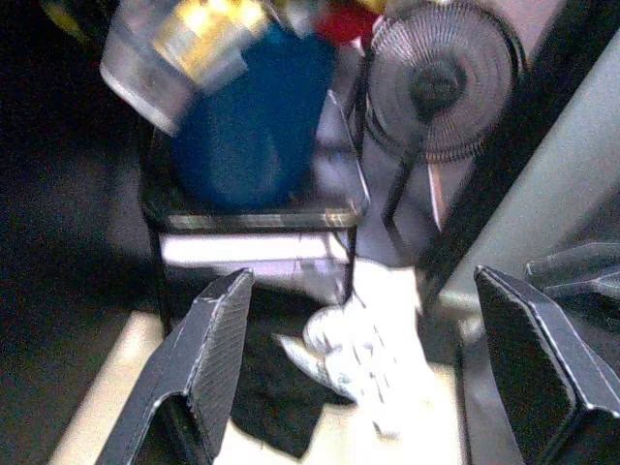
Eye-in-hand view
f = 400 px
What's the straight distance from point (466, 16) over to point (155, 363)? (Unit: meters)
About 0.865 m, straight-line.
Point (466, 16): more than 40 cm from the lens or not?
yes
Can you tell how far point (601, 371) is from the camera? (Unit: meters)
Approximately 0.070 m.
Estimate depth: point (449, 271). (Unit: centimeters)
I'd estimate 103.4 cm.
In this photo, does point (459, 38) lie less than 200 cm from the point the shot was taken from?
yes
